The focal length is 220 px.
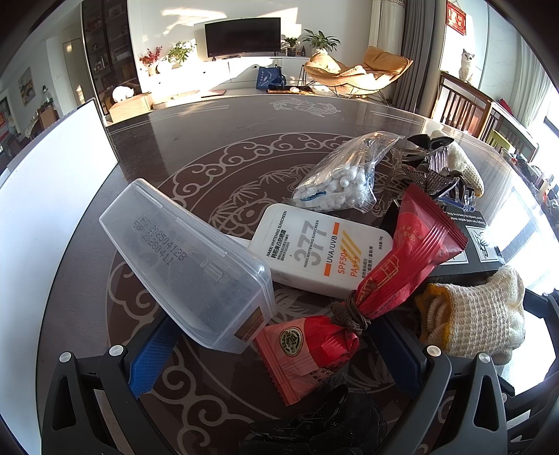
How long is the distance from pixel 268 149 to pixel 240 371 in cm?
20.3

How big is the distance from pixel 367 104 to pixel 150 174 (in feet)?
1.335

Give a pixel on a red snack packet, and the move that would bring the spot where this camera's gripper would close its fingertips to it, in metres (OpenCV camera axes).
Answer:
(391,277), offset (0.045, -0.021, -0.057)

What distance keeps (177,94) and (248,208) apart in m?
2.796

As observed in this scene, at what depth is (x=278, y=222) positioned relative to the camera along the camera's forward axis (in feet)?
0.421

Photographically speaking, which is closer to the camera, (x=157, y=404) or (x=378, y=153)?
(x=157, y=404)

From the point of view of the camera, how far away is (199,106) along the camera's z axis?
12.67 inches

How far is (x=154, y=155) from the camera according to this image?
0.221 meters

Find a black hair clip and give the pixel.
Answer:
(321, 420)

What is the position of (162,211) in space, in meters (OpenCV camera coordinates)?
(-0.045, -0.012, 0.078)

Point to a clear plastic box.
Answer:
[189,266]

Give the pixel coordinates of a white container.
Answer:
[45, 210]

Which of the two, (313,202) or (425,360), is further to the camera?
(313,202)

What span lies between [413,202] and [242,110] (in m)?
0.300

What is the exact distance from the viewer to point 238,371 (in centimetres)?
9.5

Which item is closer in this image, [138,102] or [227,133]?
[227,133]

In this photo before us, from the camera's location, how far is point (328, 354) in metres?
0.076

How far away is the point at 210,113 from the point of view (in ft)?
0.957

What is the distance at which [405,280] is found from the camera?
2.86 inches

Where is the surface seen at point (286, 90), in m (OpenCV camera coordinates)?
(0.115, -1.500, 1.746)

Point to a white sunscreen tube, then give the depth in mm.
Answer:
(321, 249), 118 mm

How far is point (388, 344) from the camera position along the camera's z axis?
7.9 centimetres
